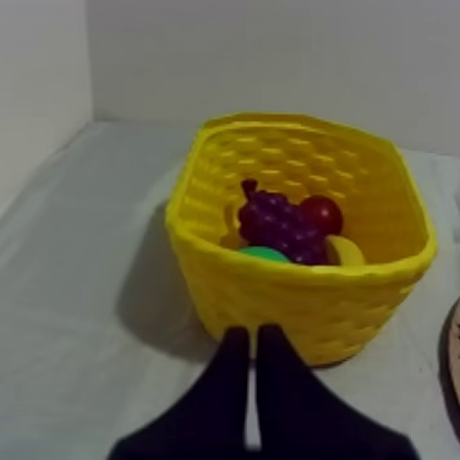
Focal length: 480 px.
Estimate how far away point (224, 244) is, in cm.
47.1
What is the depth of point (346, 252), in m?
0.42
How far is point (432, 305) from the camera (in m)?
0.41
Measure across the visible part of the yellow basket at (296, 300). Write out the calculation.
Real size ~ 18.6 cm
Edge pixels: (169, 200), (424, 272)
Apparent size = sqrt((424 - 169)**2 + (272 - 200)**2) = 265 px
